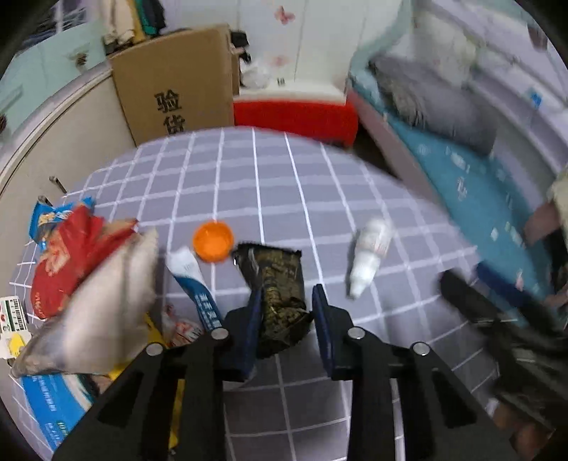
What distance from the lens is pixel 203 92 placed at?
65.1cm

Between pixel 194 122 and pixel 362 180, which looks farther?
pixel 194 122

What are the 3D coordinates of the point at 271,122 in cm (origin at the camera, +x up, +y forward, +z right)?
(67.5, 115.5, -8.6)

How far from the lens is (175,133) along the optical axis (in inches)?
30.37

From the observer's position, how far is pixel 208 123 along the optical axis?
0.780m

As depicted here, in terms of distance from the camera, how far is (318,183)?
0.203m

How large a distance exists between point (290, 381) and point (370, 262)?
95 millimetres

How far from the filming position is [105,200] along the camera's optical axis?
0.177 metres

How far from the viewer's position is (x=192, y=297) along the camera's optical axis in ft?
0.426

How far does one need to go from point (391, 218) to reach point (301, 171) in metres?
0.098

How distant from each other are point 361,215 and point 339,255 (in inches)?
1.85

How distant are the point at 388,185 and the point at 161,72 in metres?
0.841

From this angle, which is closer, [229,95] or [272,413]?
[272,413]

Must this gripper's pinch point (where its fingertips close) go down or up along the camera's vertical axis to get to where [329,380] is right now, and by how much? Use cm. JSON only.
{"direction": "down", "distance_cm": 5.7}

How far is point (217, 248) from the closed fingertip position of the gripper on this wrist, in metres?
0.059

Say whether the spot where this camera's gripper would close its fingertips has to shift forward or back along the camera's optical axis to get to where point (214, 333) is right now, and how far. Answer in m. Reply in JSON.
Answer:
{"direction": "back", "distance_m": 0.053}

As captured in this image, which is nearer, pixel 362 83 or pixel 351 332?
pixel 351 332

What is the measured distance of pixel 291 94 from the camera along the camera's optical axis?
3.519 ft

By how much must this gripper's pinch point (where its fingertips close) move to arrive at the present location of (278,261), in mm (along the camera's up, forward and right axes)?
(20, 2, -4)

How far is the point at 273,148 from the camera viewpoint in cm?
22.8

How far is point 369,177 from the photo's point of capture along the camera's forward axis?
21.4 cm

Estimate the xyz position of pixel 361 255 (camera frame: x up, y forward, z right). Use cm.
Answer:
(-1.3, 14.8, 5.4)

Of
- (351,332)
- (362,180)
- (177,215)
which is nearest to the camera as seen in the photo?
(351,332)

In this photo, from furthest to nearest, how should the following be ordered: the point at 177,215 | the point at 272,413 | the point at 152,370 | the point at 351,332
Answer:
the point at 177,215
the point at 272,413
the point at 351,332
the point at 152,370

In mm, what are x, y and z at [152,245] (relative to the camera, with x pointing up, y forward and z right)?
(-5, 110, -78)

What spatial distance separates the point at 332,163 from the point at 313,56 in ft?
4.664

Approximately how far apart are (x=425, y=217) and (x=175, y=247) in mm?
234
